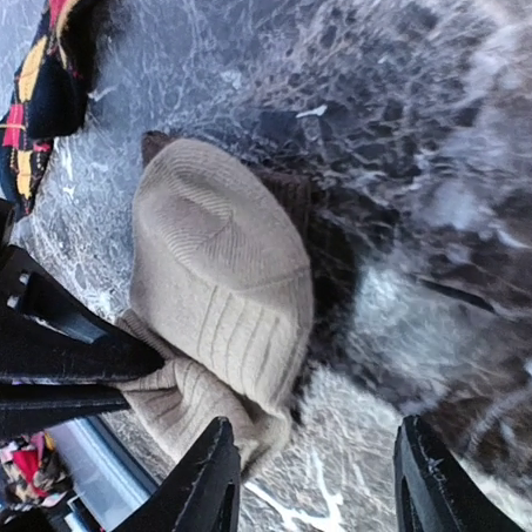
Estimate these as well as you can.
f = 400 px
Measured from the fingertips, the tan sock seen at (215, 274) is 5 cm away.
